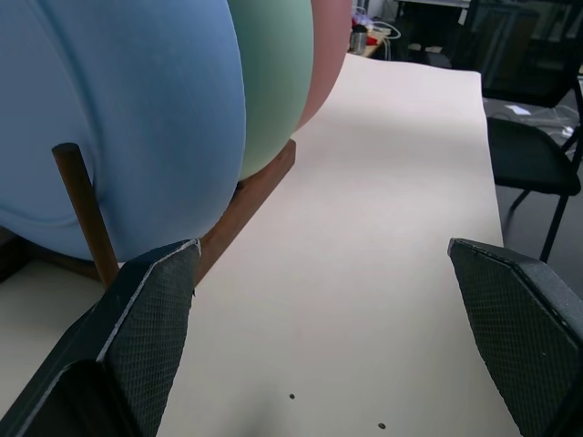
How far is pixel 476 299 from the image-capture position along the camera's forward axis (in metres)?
0.087

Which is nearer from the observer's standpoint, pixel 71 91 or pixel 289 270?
pixel 71 91

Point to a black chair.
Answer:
(534, 155)

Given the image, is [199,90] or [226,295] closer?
[199,90]

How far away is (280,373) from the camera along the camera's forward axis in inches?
6.24

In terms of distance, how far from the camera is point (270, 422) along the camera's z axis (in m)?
0.141

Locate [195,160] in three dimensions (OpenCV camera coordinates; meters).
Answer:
(-0.030, -0.018, 0.115)

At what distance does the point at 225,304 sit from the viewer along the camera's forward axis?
0.615 feet

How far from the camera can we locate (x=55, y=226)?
147mm

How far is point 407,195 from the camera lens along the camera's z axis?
0.283 m

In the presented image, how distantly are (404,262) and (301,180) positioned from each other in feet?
0.354

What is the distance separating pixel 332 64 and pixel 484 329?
20.6cm

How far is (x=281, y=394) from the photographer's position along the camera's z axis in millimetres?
151

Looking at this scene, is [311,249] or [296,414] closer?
[296,414]

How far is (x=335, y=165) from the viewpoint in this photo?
31.3 cm

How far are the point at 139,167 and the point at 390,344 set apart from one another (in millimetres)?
137

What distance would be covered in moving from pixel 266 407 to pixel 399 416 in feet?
0.178

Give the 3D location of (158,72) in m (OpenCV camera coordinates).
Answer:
(-0.036, -0.040, 0.097)
